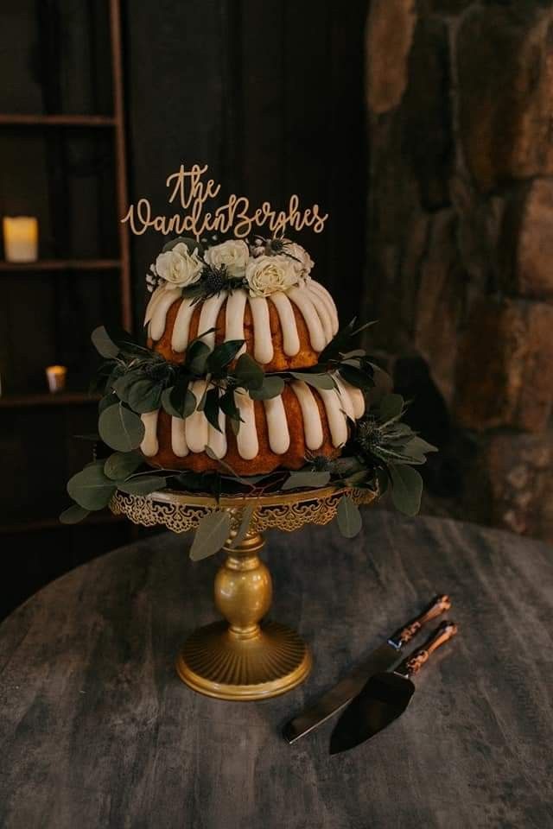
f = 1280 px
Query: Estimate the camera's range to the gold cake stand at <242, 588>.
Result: Around 140.9 cm
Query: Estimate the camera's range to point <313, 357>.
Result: Around 138.0 cm
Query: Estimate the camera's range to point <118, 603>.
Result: Around 153.7 cm
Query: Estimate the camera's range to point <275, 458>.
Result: Around 134.2 cm
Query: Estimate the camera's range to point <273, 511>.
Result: Around 131.9 cm
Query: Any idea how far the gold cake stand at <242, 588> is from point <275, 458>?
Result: Around 16.5 cm
